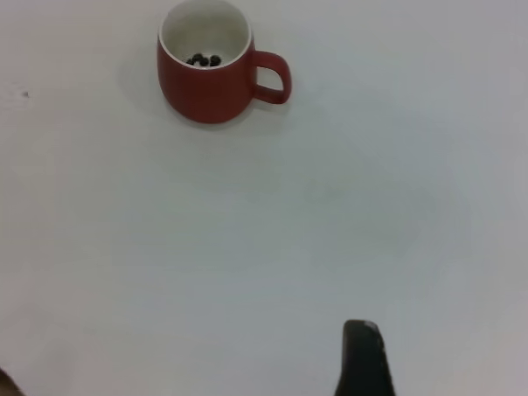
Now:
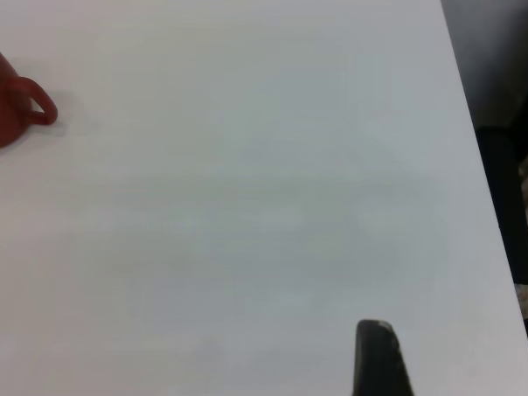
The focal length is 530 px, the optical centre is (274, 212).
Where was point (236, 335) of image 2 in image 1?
[243, 341]
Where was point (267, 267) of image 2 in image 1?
[291, 277]
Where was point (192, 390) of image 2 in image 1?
[186, 387]
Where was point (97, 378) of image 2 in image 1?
[95, 350]
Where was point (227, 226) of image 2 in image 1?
[260, 223]
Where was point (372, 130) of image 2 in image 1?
[437, 155]
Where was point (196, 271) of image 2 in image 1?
[217, 263]
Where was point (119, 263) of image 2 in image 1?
[141, 234]
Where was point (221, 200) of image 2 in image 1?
[260, 192]
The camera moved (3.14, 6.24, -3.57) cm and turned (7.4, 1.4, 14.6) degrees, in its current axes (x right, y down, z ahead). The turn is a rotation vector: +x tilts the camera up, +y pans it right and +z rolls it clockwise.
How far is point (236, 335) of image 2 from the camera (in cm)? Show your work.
In image 1: (243, 341)
Lens distortion: small
Corrected for the turn = (243, 341) rotated by (-7.4, -1.4, -14.6) degrees = (272, 421)
Parallax in y = 421 − 335 = 86 px
Pixels from centre = 421 − 212 = 209 px
Depth = (focal length × move down − pixels from centre × move ahead) / parallax = (530 × 6.24 − 209 × (-3.57)) / 86 = (3307.2 − (-746.13)) / 86 = 4053.33 / 86 = 47.1 cm
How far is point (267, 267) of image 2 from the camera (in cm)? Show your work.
In image 1: (291, 277)
Lens distortion: small
Corrected for the turn = (291, 277) rotated by (-7.4, -1.4, -14.6) degrees = (303, 342)
Parallax in y = 342 − 267 = 75 px
Pixels from centre = 342 − 212 = 130 px
Depth = (focal length × move down − pixels from centre × move ahead) / parallax = (530 × 6.24 − 130 × (-3.57)) / 75 = (3307.2 − (-464.1)) / 75 = 3771.3 / 75 = 50.3 cm
